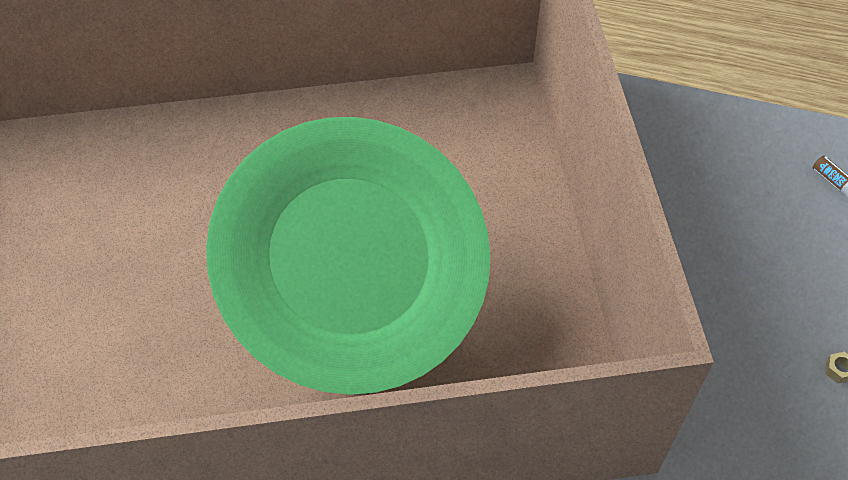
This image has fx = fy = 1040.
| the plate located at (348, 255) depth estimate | 27.9 in. |
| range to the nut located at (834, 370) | 29.8 in. |
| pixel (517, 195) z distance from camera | 33.6 in. |
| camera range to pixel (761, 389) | 29.9 in. |
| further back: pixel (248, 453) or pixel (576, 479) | Pixel (576, 479). |
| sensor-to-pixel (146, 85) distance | 35.0 in. |
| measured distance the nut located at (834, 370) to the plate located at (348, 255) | 14.3 in. |
